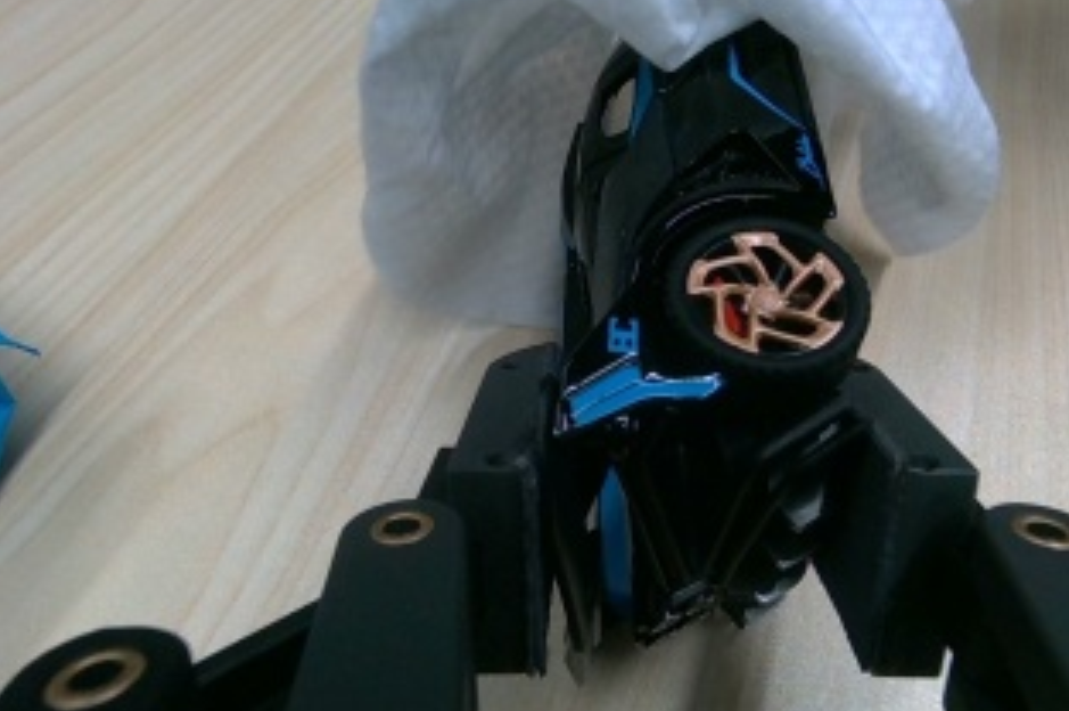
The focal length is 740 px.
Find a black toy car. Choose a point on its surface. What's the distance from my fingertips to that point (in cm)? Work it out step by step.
Where the fingertips would meet: pixel (674, 405), depth ≈ 11.4 cm
Black toy car: pixel (715, 288), depth ≈ 6.9 cm
Ahead = object depth − fingertip depth = 6.9 − 11.4 = -4.5 cm
Right of the fingertips ≈ 0.0 cm
Down from the fingertips ≈ -1.4 cm
Straight-line distance = √(ahead² + right² + down²) = √((-4.5)² + 0.0² + (-1.4)²) = 4.7 cm
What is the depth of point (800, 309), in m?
0.069
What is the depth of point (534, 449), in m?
0.075
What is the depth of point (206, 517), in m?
0.134
